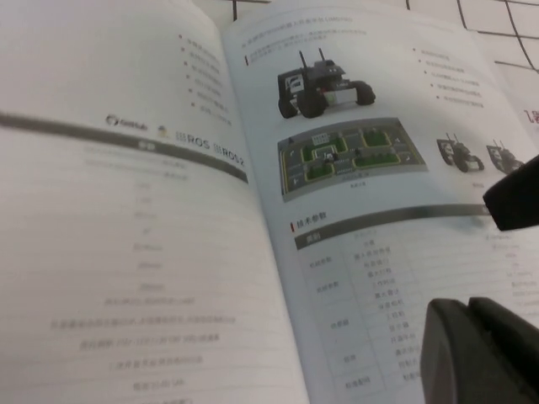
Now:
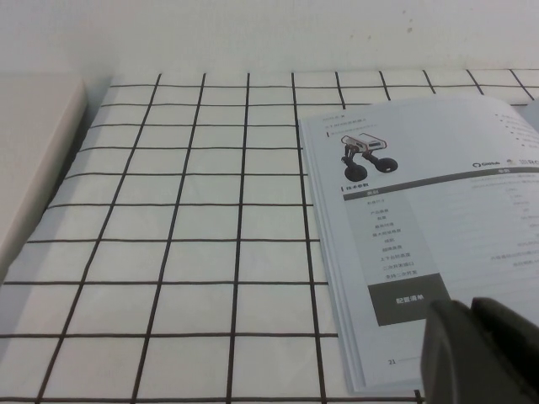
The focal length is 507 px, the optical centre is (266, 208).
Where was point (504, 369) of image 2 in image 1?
on the gripper
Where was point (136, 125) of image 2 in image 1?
out of view
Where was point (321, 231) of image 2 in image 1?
out of view
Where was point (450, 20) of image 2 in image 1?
out of view
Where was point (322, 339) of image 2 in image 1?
out of view
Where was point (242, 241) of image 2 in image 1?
out of view
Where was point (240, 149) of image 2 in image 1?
out of view
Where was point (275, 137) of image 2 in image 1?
out of view
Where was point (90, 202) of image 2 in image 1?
out of view
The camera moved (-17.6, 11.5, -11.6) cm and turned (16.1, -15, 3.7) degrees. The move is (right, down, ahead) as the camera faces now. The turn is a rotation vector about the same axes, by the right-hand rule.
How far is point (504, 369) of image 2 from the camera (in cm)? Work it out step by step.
In image 1: it moves with the camera, so can't triangulate
Estimated depth ≈ 8.2 cm
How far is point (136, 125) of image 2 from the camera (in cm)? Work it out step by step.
In image 1: out of view, so can't triangulate
Estimated depth ≈ 55.1 cm
